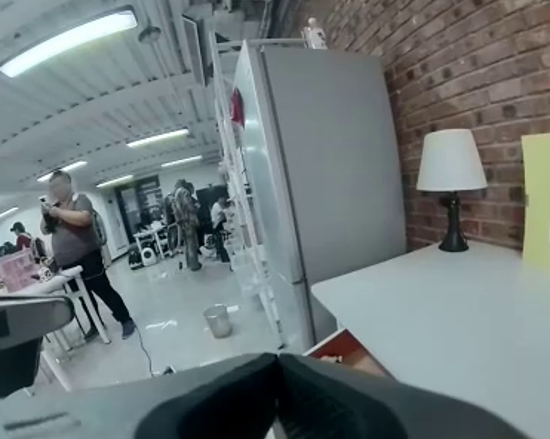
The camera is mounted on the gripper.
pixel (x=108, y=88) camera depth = 8.0 feet
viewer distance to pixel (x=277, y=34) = 6.0 feet
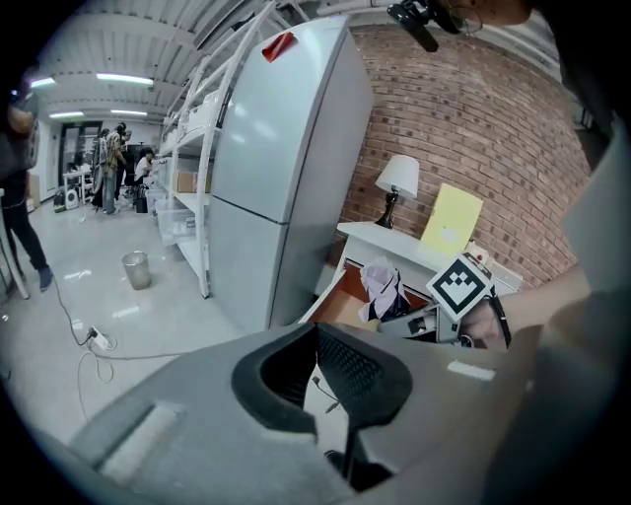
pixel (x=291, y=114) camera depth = 1.1 feet
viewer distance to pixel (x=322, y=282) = 3.6 feet
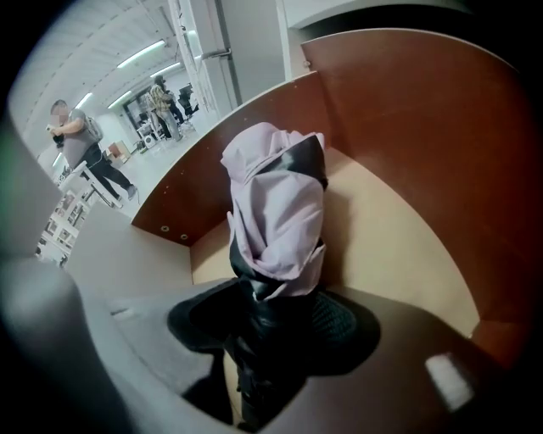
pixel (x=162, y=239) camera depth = 0.5 feet
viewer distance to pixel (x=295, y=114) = 0.3 feet
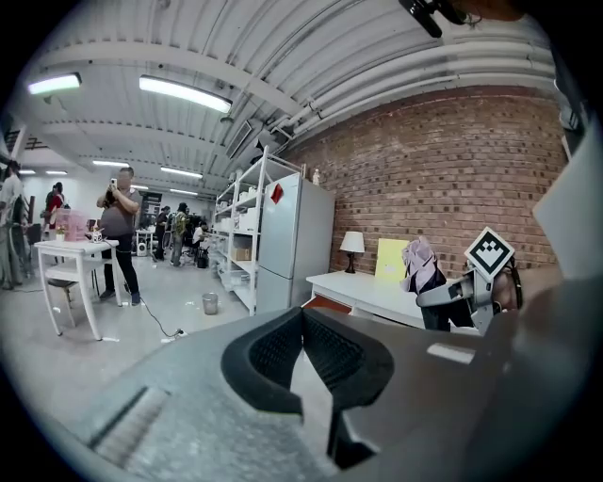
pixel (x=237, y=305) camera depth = 5.7 feet
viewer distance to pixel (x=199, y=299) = 5.5 feet
